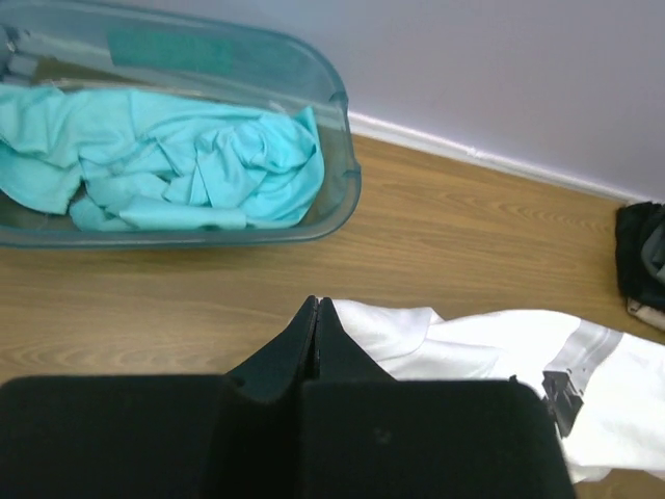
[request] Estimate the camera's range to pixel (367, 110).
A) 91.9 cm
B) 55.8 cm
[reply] B)
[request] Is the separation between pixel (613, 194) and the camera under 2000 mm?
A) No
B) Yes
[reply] B)
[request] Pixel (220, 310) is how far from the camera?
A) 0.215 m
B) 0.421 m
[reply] B)
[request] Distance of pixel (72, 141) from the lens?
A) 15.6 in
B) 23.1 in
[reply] A)
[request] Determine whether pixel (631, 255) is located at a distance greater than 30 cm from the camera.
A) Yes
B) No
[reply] A)
